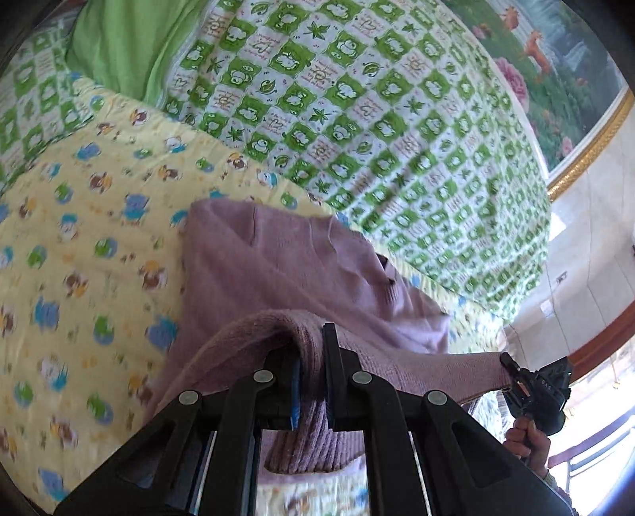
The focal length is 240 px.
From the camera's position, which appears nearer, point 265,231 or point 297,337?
point 297,337

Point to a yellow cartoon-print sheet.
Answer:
(79,238)

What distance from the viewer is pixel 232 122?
0.976ft

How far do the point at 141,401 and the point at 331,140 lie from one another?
389mm

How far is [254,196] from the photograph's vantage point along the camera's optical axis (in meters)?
0.34

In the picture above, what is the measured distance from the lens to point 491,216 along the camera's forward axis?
0.42 m

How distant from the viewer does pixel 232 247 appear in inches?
9.99

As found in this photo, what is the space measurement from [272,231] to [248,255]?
5.4 cm

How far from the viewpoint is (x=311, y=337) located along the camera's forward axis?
9.7 centimetres

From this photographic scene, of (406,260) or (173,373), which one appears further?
(406,260)

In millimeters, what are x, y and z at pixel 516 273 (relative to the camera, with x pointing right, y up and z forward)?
(623, -20, 560)

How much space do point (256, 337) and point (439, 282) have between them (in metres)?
0.58

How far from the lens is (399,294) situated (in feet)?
1.36

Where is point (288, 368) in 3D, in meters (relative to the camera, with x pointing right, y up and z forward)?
(-0.009, -0.038, 0.086)

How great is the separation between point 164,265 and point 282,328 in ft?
0.66

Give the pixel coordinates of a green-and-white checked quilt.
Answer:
(357, 111)

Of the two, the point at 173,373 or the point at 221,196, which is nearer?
the point at 173,373

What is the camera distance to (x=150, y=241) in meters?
0.23

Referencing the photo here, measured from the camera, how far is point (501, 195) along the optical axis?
38.4 cm

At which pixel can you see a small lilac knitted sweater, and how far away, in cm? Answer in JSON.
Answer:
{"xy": [278, 270], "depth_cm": 28.0}
